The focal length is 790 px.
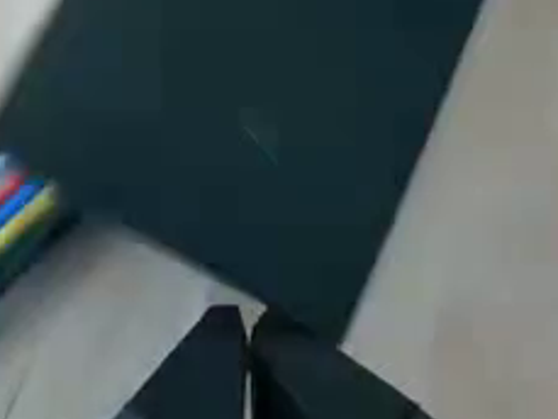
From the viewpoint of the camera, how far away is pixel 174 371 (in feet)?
0.267

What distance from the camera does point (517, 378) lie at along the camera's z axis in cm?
16.6

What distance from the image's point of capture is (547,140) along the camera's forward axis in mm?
178

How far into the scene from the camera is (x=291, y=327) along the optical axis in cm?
10.0

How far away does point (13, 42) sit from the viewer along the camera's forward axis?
14.1 centimetres

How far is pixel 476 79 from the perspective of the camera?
17.4 cm

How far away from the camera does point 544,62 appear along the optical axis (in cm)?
18.1

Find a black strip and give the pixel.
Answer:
(283,28)

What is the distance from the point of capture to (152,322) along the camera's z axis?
14.2 centimetres
